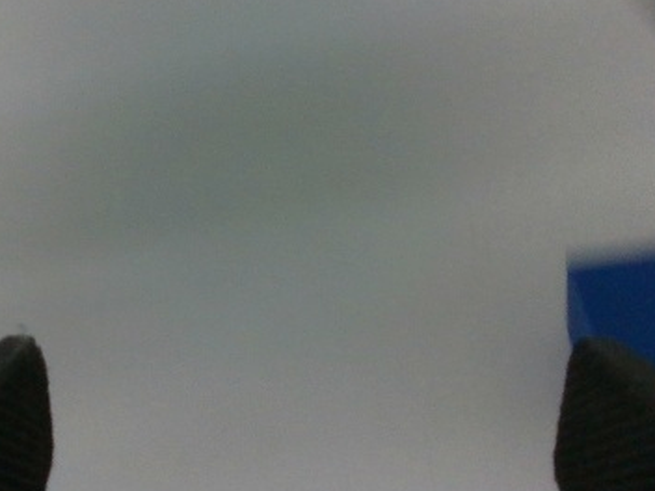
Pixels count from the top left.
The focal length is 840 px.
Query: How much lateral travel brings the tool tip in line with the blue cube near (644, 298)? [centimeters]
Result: right: 13.2
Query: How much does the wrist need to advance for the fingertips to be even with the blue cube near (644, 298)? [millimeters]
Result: 172
